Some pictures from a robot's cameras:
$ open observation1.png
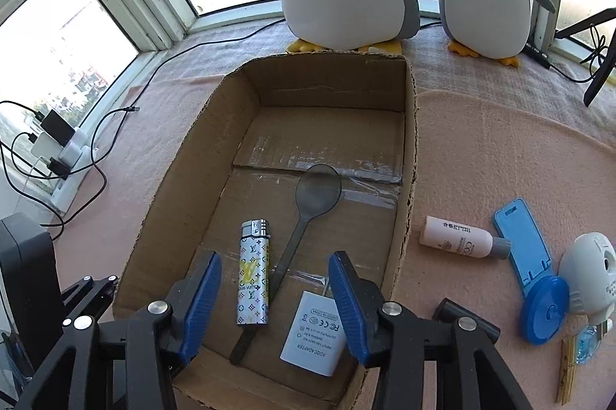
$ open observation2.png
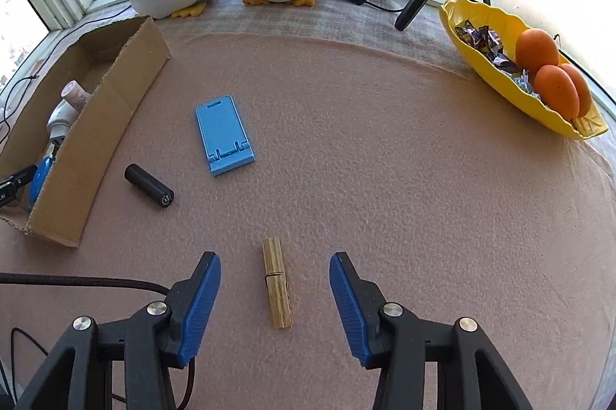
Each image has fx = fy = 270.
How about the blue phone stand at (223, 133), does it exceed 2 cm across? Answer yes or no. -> yes
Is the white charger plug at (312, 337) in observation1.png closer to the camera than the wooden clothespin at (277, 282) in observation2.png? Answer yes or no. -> yes
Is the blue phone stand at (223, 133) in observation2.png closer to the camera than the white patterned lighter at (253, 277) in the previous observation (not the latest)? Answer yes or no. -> no
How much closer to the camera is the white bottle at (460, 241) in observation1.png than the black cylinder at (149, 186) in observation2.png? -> 6 cm
